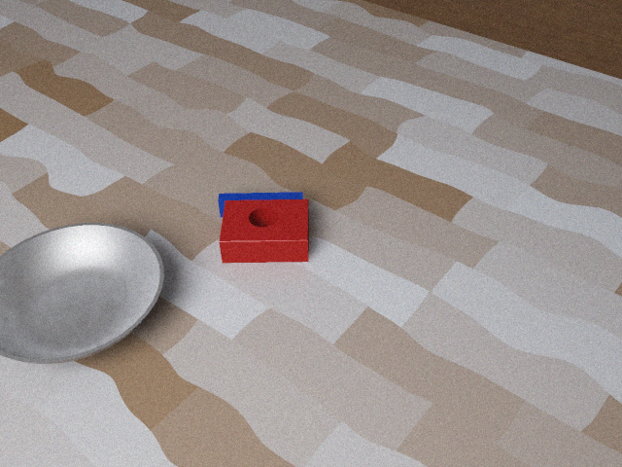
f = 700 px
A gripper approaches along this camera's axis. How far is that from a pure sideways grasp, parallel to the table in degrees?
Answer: 43°.
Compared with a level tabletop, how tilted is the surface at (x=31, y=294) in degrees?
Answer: 26°.
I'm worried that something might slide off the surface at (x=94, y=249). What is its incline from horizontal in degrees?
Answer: 43°.
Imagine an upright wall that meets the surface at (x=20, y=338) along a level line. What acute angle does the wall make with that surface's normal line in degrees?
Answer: 31°.
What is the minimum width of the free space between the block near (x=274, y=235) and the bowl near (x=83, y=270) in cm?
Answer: 5 cm.
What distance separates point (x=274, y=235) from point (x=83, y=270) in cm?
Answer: 16 cm.
